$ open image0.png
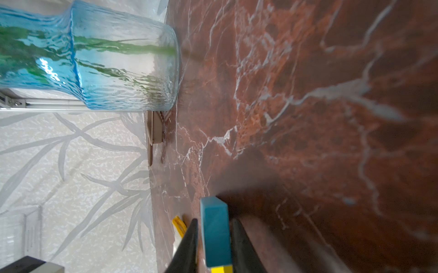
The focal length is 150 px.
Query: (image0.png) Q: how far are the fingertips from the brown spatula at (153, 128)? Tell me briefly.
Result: Roughly 25.9 cm.
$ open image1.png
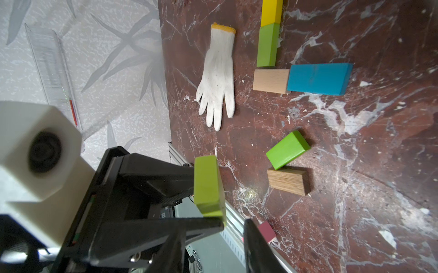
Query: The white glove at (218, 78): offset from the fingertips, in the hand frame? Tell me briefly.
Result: 0.6 cm right, 4.6 cm up and 29.2 cm forward in the gripper frame.
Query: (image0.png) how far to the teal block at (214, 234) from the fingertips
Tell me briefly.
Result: 0.6 cm from the fingertips.
